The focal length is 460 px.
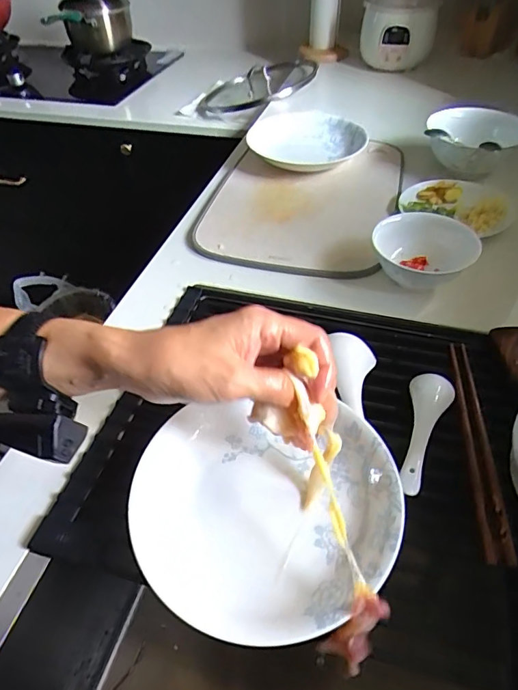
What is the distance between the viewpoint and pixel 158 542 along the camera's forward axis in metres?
0.33

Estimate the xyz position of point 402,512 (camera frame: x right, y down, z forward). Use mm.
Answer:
(104, 121, 331)

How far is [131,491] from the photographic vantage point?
1.130 feet

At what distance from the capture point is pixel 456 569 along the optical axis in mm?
507

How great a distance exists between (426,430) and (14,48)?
181.5 centimetres

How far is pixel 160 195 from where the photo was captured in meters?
1.33

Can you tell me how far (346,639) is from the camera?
0.29 meters

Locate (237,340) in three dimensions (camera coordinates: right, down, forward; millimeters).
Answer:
(-13, -3, 285)

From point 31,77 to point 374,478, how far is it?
70.14 inches

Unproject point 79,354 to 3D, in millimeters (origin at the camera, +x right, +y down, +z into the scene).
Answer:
(-115, 6, 292)

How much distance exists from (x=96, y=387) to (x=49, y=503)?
0.15 metres

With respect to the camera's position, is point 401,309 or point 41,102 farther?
point 41,102

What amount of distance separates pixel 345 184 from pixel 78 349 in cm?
58.7

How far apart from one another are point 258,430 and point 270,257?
26.9 cm

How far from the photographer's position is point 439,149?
0.74 metres

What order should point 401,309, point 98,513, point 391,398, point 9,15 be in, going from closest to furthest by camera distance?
point 98,513 < point 391,398 < point 401,309 < point 9,15

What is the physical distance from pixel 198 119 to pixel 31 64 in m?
0.83

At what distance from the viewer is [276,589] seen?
1.028 feet

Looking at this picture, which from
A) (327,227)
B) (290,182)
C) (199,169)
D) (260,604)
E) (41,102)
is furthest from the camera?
(41,102)

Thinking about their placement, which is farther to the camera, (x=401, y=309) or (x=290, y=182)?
(x=290, y=182)

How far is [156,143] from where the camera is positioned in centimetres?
124.0

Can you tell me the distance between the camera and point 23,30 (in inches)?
59.20

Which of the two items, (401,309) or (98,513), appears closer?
(98,513)
